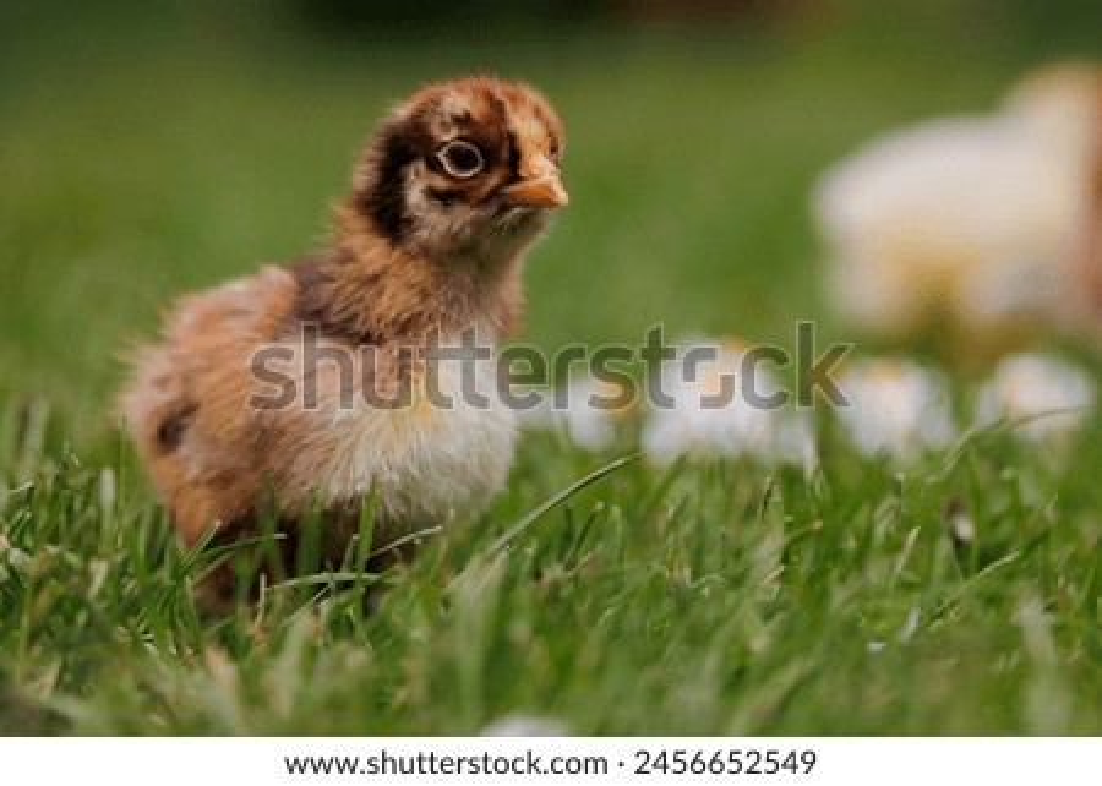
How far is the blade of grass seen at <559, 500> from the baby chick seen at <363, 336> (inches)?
1.6 inches

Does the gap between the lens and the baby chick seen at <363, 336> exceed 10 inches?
yep

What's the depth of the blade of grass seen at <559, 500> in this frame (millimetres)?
465 millimetres

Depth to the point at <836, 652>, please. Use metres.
0.436 metres

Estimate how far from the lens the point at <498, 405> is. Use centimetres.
46.6 centimetres

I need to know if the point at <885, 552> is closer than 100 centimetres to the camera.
yep

